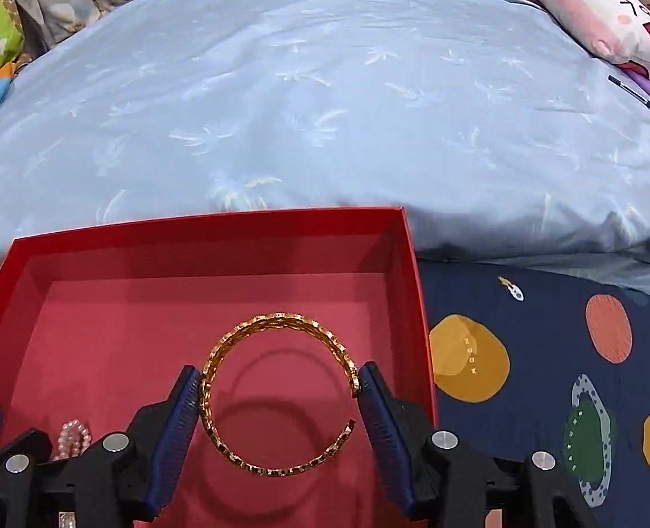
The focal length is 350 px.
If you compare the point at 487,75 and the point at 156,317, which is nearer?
the point at 156,317

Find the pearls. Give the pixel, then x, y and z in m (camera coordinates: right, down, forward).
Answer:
(71, 436), at (-0.126, 0.087, 0.128)

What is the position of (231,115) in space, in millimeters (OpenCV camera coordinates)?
(-67, -113, 241)

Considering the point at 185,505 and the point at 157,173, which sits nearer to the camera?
the point at 185,505

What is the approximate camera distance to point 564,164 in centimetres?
20.9

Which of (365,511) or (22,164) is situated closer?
(365,511)

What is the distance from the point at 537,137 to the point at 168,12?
682 millimetres

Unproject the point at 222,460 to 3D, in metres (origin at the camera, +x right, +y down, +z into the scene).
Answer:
(-0.045, 0.090, 0.139)

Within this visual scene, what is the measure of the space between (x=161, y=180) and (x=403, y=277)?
156mm

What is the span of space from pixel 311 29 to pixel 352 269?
0.34 meters

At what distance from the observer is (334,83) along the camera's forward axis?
267 millimetres

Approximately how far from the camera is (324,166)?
0.659 feet

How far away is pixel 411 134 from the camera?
22.1cm

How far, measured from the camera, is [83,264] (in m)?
0.18

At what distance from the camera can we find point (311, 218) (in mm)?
166

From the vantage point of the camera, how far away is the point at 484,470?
2.57 inches

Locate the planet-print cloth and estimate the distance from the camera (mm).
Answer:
(563, 388), 152 mm

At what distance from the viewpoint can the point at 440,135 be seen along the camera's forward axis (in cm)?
22.2

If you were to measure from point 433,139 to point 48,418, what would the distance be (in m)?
0.30

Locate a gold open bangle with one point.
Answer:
(279, 402)
